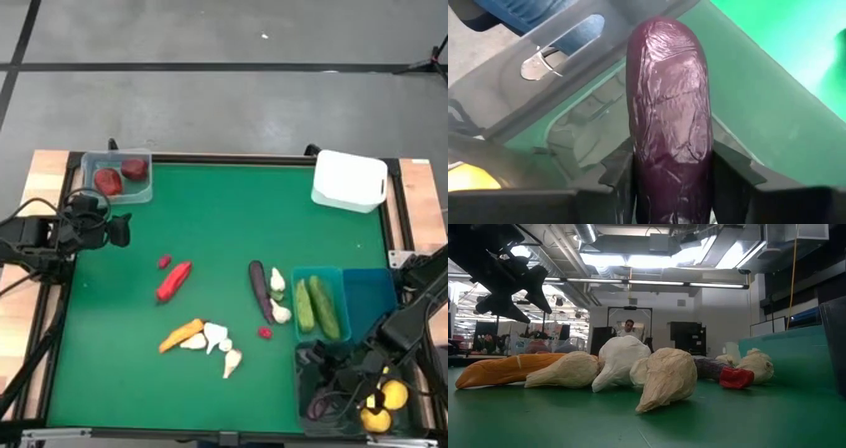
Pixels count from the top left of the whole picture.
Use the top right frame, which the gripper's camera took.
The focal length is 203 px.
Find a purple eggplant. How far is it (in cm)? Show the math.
Location: (670, 112)
Endpoints: (630, 125), (710, 117)
Span in pixels = √((710 - 630)² + (125 - 117)²) = 80 px
Physical span ≈ 3.4 cm
Distance = focal length × physical span / span in pixels = 203 × 3.4 / 80 = 8.6 cm
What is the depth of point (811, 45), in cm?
19.5
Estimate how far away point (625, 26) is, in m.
0.193
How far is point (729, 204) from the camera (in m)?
0.074
